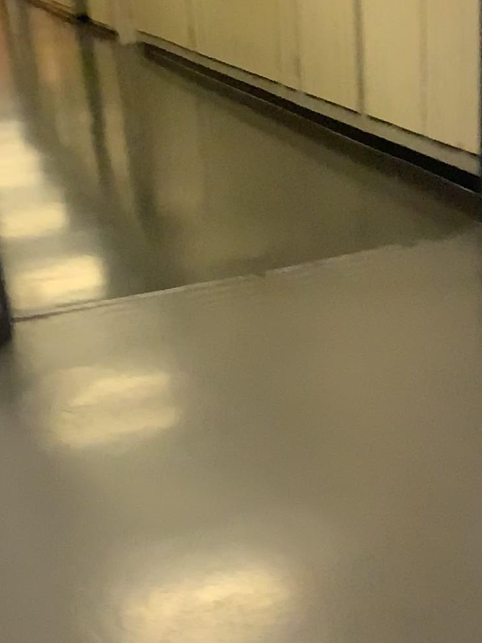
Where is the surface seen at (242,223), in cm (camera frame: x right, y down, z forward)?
(1, -41, 443)

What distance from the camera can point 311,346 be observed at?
11.3 ft

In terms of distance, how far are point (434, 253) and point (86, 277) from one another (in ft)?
4.61

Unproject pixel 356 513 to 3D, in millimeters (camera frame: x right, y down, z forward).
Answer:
(270, 452, 2454)

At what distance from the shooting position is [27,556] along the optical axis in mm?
2383

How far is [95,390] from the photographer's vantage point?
3.25m

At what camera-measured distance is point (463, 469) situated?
2628 mm

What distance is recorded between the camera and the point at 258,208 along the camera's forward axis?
4.49m

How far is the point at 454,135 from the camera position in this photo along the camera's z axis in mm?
4728

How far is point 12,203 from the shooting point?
4.95m

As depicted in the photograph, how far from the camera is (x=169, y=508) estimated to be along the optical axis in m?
2.54

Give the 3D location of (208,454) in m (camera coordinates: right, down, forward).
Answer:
(-0.09, 0.36, 2.78)

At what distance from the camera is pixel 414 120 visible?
4.81 metres
